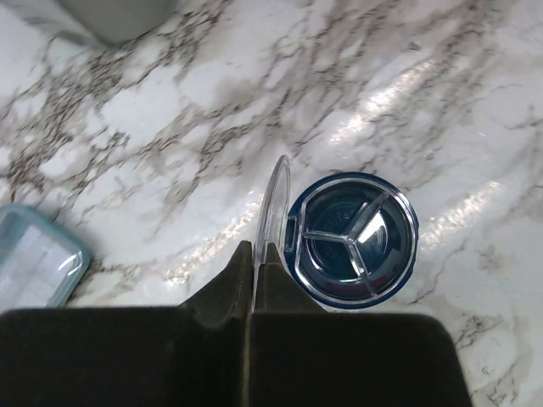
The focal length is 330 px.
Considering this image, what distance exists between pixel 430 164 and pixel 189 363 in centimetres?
20.3

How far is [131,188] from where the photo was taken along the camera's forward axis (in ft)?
0.74

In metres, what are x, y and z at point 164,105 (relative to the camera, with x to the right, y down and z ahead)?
(-0.074, -0.069, 0.223)

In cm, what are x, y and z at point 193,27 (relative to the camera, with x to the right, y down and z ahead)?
(-5.4, -12.0, 22.0)

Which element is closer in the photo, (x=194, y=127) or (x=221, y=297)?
(x=221, y=297)

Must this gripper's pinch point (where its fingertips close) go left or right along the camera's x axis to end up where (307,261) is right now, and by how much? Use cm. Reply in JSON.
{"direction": "right", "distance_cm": 2.7}

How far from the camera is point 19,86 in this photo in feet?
0.77

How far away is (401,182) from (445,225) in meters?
0.04

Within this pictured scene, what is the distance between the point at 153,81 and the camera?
224 mm

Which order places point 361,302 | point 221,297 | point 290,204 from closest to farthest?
point 221,297 → point 361,302 → point 290,204

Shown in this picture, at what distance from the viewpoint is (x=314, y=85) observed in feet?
0.70

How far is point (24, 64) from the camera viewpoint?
0.23 m

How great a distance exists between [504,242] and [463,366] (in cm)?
8.2

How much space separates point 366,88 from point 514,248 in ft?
0.45

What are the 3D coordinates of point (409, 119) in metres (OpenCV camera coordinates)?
(0.085, -0.055, 0.208)

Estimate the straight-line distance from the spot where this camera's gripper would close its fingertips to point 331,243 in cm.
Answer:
6.6

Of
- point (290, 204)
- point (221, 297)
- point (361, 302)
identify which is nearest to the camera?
point (221, 297)

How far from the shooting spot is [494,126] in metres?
0.20

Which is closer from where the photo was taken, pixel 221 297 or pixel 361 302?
pixel 221 297

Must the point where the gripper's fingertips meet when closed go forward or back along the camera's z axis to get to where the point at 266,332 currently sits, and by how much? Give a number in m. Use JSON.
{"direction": "back", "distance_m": 0.116}

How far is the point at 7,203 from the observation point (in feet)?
0.77

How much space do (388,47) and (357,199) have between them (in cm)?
9.9

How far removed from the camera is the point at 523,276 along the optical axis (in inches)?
7.99

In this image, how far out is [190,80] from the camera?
22.1 cm

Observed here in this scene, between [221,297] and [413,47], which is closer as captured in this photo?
[221,297]

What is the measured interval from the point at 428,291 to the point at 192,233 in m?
0.16

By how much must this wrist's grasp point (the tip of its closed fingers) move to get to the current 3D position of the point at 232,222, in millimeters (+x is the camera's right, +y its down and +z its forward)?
(-21, -9, 71)
